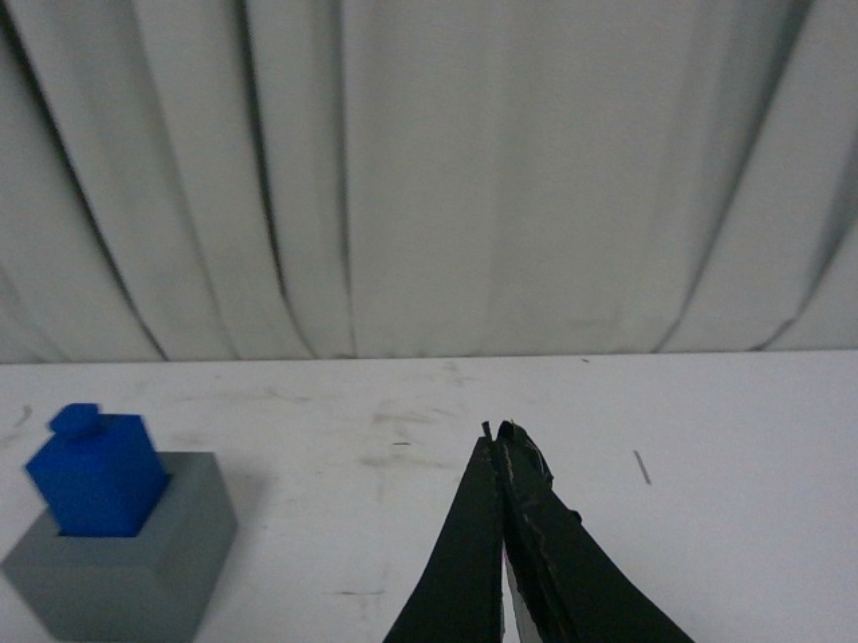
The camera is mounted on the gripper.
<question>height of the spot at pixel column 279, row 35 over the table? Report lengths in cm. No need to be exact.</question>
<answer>Its height is 31 cm.</answer>
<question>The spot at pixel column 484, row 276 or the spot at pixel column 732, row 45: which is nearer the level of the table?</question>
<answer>The spot at pixel column 484, row 276 is lower.</answer>
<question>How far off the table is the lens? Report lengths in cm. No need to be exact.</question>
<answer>The camera is at 33 cm.</answer>
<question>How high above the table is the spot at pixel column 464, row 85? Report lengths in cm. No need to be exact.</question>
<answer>It's 28 cm up.</answer>
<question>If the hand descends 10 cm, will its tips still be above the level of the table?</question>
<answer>Yes</answer>
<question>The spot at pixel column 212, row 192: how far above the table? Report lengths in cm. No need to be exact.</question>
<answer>Its height is 20 cm.</answer>
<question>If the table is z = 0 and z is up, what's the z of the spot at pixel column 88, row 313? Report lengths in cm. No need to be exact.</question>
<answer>Its height is 7 cm.</answer>
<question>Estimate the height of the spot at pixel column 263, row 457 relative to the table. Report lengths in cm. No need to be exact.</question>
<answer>It's 0 cm up.</answer>
